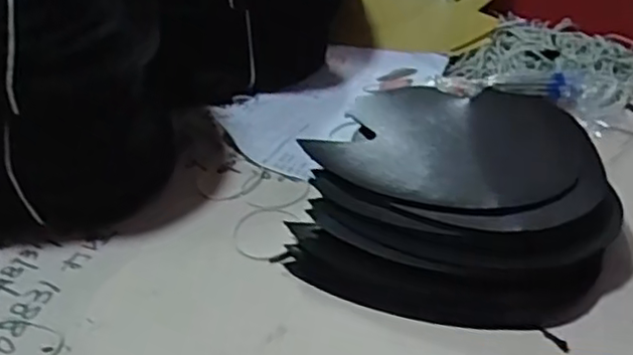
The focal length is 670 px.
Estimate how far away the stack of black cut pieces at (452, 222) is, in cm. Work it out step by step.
Endpoints: (286, 224), (621, 224)
Physical size ~ 24.2 cm
Size in the image = 621 - 286 = 335 px
Distance from the camera = focal length * physical size / size in the image = 670 * 24.2 / 335 = 48.4 cm
